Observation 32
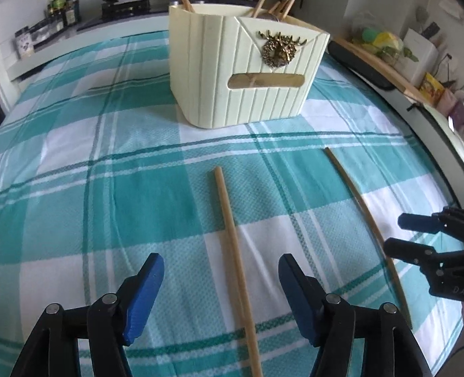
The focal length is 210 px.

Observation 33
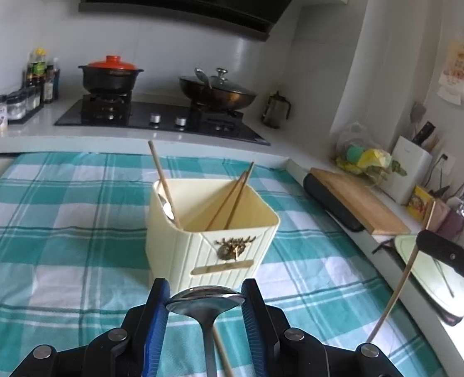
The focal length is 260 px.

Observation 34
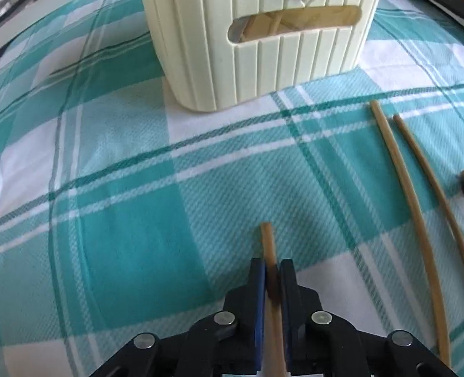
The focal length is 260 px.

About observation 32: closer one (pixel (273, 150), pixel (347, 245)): pixel (347, 245)
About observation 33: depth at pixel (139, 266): 360mm
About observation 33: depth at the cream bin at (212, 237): 291mm
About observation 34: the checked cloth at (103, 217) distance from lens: 141mm
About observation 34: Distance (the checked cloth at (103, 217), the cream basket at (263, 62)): 135mm
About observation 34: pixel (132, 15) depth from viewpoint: 267mm
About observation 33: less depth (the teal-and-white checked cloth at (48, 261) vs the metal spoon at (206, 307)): the metal spoon
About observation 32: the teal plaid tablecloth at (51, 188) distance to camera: 151mm
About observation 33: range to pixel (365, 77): 914mm
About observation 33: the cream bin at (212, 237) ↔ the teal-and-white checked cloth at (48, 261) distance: 257mm
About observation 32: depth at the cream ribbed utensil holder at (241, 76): 181mm
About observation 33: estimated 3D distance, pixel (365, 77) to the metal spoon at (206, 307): 1133mm
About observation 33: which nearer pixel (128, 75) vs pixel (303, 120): pixel (128, 75)
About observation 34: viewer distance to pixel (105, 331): 111mm
